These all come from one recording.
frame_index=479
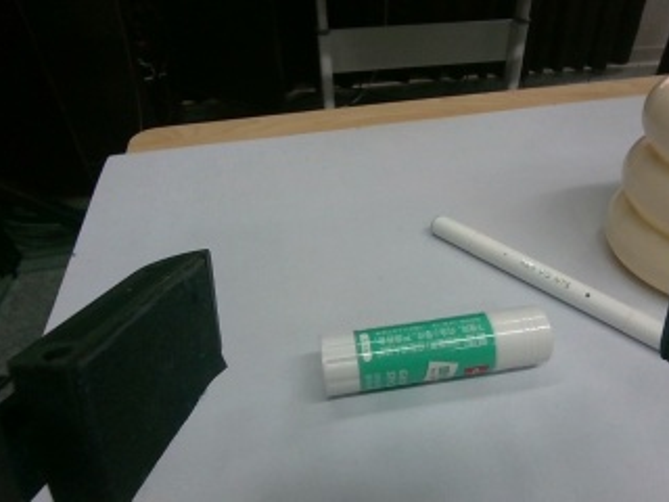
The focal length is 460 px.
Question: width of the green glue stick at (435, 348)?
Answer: 2.7 cm

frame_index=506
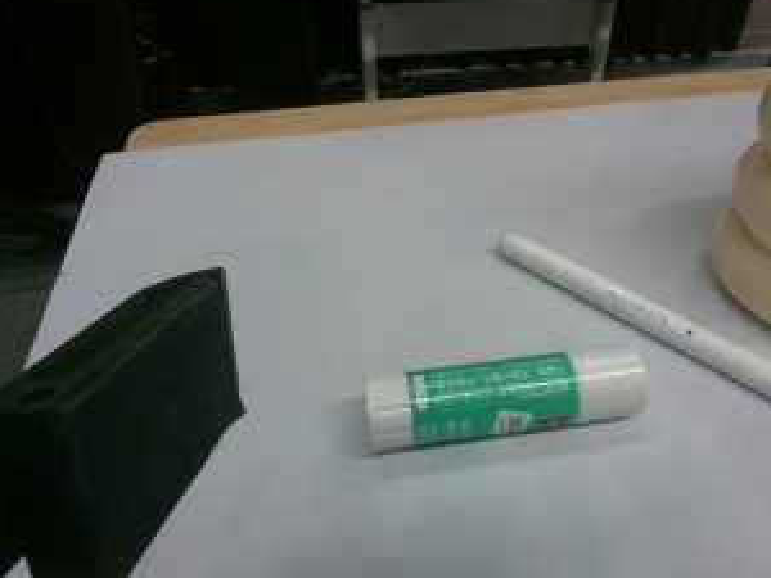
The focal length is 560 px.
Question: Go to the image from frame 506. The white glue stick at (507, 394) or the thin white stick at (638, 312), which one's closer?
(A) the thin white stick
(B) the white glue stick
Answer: (B) the white glue stick

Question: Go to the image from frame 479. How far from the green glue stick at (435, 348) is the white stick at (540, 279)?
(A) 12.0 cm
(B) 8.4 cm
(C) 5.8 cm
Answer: (B) 8.4 cm

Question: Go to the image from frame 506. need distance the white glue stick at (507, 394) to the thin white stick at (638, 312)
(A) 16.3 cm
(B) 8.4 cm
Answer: (B) 8.4 cm

